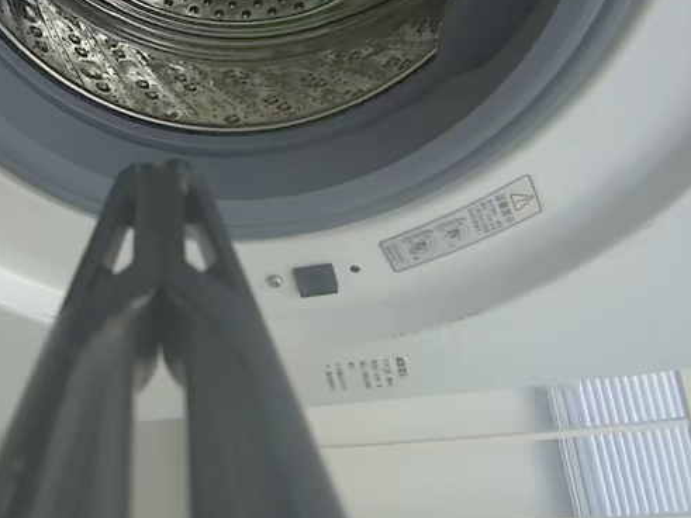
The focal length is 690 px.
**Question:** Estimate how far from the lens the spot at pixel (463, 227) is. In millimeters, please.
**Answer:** 392

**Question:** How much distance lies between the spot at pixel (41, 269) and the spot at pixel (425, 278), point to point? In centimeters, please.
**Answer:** 22.2

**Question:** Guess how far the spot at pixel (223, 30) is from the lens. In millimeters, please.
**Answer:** 721

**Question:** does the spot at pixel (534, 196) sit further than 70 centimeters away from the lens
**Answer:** No

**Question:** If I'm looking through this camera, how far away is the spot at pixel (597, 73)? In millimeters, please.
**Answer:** 331

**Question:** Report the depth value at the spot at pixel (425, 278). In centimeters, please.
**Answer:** 41.5

